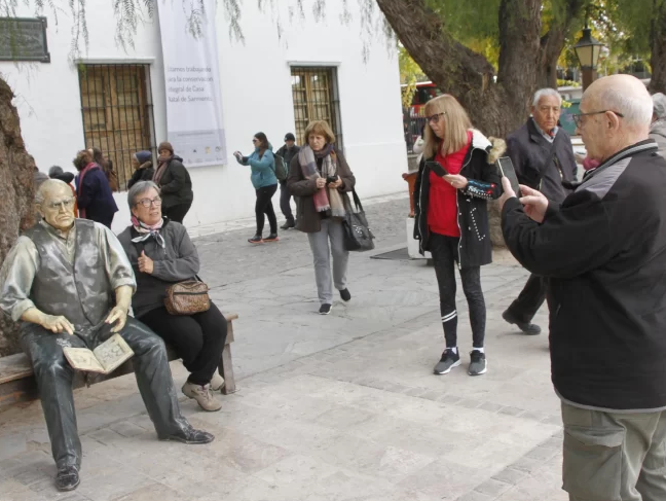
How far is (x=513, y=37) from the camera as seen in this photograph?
9.57 meters

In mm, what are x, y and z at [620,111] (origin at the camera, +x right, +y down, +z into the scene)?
(869, -420, 2585)

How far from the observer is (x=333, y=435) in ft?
14.9

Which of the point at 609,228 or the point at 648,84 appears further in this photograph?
the point at 648,84

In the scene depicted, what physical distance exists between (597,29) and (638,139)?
14.7 metres

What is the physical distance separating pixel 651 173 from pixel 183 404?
11.5 feet

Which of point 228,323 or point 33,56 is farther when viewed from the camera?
point 33,56

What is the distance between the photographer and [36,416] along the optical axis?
5231 millimetres

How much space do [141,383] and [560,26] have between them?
33.5 feet

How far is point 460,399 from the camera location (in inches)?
197

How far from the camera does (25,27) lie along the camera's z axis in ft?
41.2

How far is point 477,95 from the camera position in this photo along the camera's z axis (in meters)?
9.48

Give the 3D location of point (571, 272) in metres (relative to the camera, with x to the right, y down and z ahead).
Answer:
(0.72, 0.06, 2.57)

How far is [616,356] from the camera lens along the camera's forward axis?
101 inches

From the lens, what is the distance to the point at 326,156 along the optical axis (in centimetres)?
753

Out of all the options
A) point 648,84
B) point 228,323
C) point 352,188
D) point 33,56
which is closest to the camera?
point 228,323

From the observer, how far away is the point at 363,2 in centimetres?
954

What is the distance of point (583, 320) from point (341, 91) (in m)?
15.9

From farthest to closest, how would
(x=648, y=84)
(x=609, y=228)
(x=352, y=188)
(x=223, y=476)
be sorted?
(x=648, y=84) → (x=352, y=188) → (x=223, y=476) → (x=609, y=228)

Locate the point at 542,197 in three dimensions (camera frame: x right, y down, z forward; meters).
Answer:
(0.68, -0.17, 2.76)

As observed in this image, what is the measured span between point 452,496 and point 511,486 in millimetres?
280

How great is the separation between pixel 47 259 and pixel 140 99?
10832mm

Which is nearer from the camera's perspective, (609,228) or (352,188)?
(609,228)
